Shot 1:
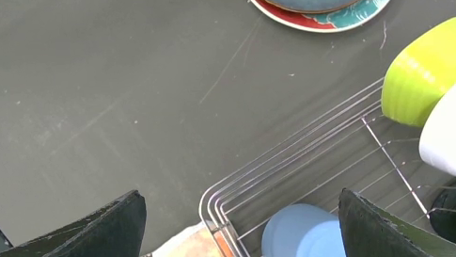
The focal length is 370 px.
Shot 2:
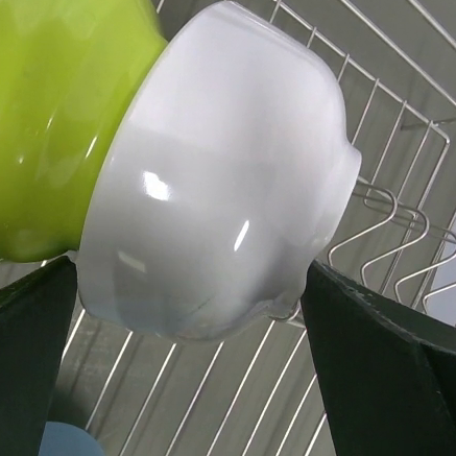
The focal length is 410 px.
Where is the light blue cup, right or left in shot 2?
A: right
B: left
B
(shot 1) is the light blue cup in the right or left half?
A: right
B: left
A
